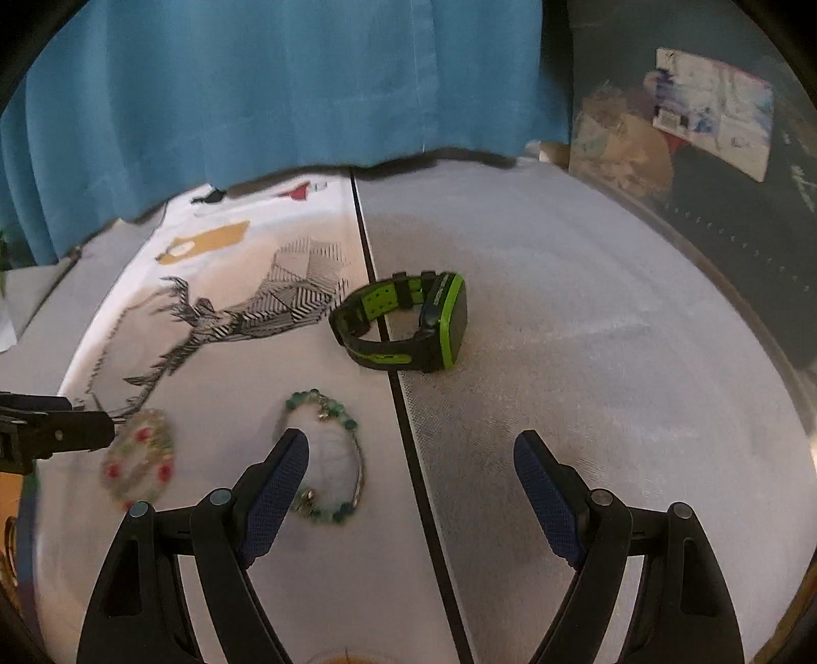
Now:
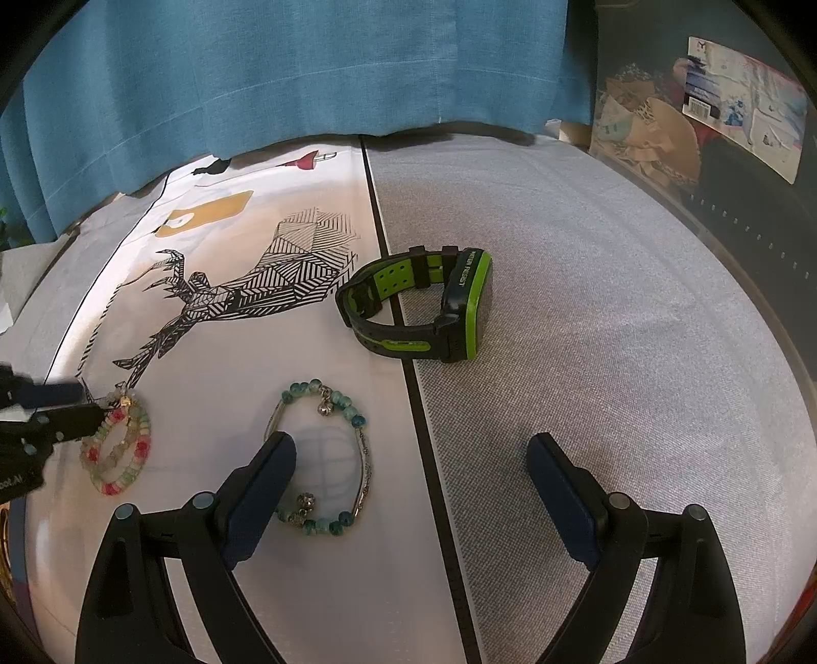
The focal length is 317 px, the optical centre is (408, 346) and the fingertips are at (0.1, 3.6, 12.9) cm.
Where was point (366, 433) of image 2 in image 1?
[359, 435]
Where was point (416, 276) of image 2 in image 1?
[399, 298]
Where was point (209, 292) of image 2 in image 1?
[213, 316]
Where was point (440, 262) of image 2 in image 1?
[420, 285]
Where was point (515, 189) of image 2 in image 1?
[495, 212]
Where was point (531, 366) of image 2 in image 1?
[505, 373]
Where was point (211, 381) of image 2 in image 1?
[220, 394]
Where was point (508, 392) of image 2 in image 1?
[484, 395]
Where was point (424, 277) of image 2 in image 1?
[406, 298]
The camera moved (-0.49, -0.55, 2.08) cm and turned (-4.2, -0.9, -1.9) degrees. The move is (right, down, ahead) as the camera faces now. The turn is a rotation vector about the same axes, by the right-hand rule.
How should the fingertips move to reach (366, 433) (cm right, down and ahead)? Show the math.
Same point in image 1: (359, 435)
Lens distortion: small
Corrected for the turn = (359, 435) rotated by (4.2, 0.9, 1.9) degrees = (362, 409)
Parallax in y = 409 - 433 = -24 px
Pixels from centre = 409 - 346 = 63 px
Depth = (focal length · move down - pixels from centre · move ahead) / parallax = (317 · (-0.55) - 63 · 2.08) / (-24) = (-174.35 - 131.04) / (-24) = -305.39 / (-24) = 12.7 cm
Right of the camera = (x - centre x) · depth / focal length = (366 - 408) · 12.7 / 317 = -1.7 cm
Down from the camera = (y - centre y) · depth / focal length = (433 - 346) · 12.7 / 317 = 3.5 cm
From the fingertips = (right, down, depth) - fingertips = (-1.7, 3.5, 12.7) - (0.1, 3.6, 12.9) = (-1.8, -0.1, -0.2) cm
Between the fingers? yes
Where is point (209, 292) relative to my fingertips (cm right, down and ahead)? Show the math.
Same point in image 1: (213, 316)
Lens distortion: too large to triangulate
Depth ≈ 18.0 cm
Right of the camera ≈ -13.4 cm
Down from the camera ≈ -3.6 cm
From the fingertips = (right, down, depth) - fingertips = (-13.4, -3.6, 18.0) - (0.1, 3.6, 12.9) = (-13.5, -7.2, 5.1) cm
Between the fingers? no
